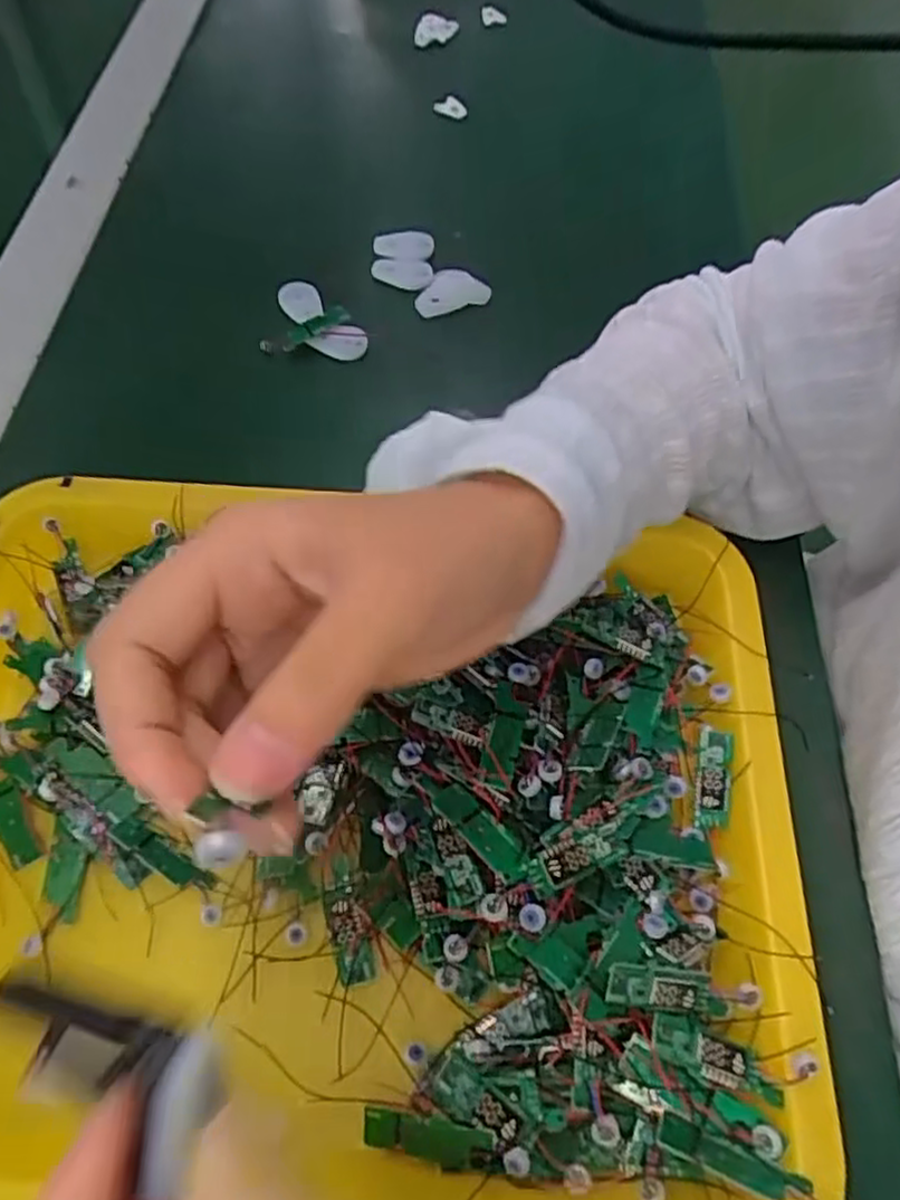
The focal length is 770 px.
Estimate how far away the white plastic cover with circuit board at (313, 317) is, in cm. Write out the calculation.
Opposite edges: (260, 343), (368, 343)
Actual span ≈ 6.1 cm
Span in pixels = 368 - 260 = 108 px
Depth = focal length × actual span / span in pixels = 770 × 6.1 / 108 = 43.5 cm
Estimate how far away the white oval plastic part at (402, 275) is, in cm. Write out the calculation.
Opposite edges: (370, 272), (433, 274)
Actual span ≈ 3.7 cm
Span in pixels = √((433 - 370)² + (274 - 272)²) = 63 px
Depth = focal length × actual span / span in pixels = 770 × 3.7 / 63 = 45.2 cm
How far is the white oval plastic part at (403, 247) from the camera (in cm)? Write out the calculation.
Opposite edges: (372, 243), (434, 246)
Actual span ≈ 3.7 cm
Span in pixels = √((434 - 372)² + (246 - 243)²) = 62 px
Depth = focal length × actual span / span in pixels = 770 × 3.7 / 62 = 46.0 cm
